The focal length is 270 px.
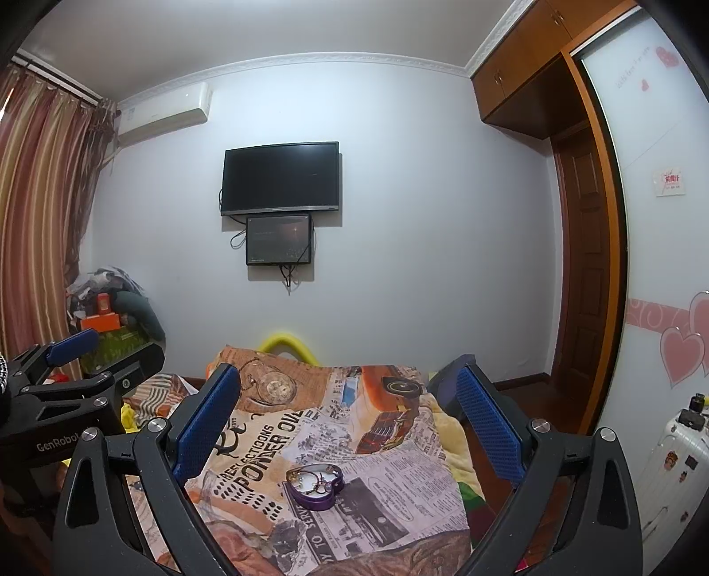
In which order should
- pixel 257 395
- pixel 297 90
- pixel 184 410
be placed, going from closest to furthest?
pixel 184 410 < pixel 257 395 < pixel 297 90

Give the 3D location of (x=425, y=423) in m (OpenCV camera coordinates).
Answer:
(0.206, 0.338, 0.635)

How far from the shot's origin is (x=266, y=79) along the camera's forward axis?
1.457 m

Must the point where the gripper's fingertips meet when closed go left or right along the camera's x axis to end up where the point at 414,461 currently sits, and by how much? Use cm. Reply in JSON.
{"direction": "right", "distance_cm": 13.7}

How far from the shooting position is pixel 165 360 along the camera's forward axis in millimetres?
1640

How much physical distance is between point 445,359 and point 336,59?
229.4cm

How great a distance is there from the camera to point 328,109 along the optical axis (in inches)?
59.50

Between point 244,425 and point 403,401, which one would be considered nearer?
point 244,425

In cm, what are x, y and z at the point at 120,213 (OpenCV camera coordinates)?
(-172.1, -61.1, 149.9)

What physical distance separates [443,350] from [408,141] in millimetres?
1398

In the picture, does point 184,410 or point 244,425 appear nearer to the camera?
point 184,410

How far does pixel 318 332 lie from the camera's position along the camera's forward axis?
1.667 meters

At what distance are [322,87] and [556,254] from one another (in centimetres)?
213.6

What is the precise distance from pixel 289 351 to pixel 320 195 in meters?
0.953

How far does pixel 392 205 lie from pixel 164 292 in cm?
161.5

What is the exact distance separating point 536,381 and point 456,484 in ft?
6.650

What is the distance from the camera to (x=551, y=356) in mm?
1728

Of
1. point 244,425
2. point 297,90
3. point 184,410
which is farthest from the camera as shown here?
point 297,90

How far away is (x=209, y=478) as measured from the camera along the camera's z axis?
0.346 meters

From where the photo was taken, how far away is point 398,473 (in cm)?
42.6

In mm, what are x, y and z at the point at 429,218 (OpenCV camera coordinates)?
(521, -466, 1616)

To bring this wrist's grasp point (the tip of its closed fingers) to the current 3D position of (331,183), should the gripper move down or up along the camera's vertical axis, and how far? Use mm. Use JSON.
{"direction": "up", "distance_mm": 677}

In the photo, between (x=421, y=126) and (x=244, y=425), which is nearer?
(x=244, y=425)

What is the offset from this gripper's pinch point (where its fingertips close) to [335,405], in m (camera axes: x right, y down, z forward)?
(-0.032, 0.294, 0.631)

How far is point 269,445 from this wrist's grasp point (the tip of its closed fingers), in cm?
50.6

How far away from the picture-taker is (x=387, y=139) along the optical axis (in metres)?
1.551

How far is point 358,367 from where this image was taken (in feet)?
3.545
